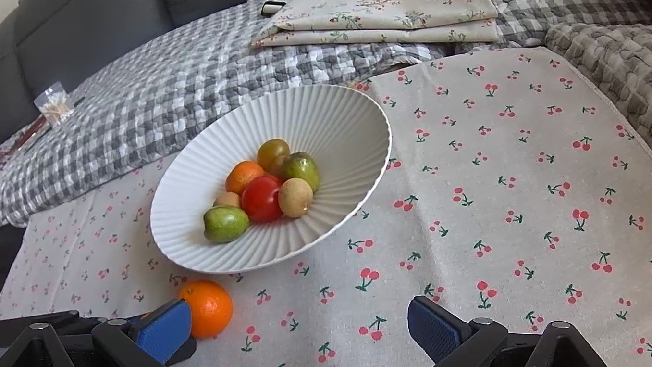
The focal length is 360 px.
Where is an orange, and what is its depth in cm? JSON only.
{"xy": [206, 309], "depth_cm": 22.6}
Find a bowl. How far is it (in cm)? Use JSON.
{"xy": [214, 248], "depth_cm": 26.4}
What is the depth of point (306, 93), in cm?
34.2
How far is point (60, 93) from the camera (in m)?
0.593
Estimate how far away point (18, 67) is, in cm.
85.9
